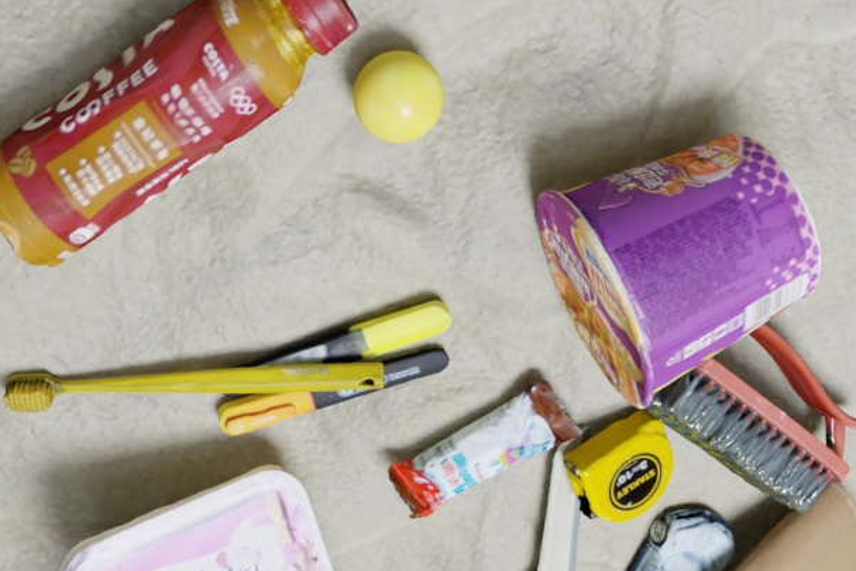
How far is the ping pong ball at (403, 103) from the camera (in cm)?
57.2
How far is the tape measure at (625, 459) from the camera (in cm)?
71.2
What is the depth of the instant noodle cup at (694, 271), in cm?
60.5
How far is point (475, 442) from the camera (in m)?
0.685
